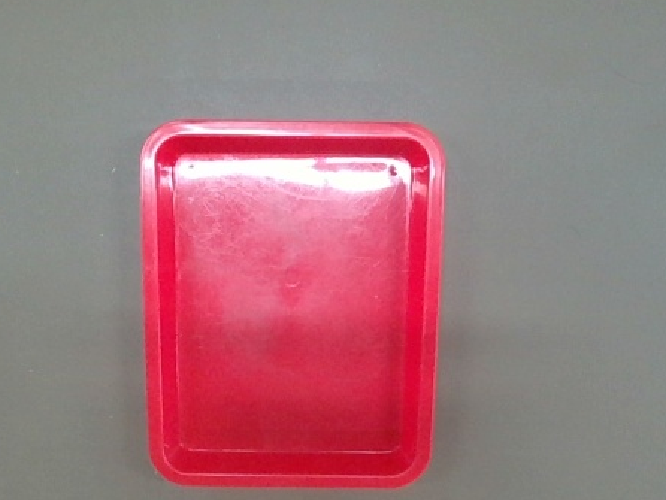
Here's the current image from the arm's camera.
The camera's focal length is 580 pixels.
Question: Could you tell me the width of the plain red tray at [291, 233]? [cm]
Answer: 26.1 cm

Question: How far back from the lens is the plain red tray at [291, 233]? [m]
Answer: 0.537 m

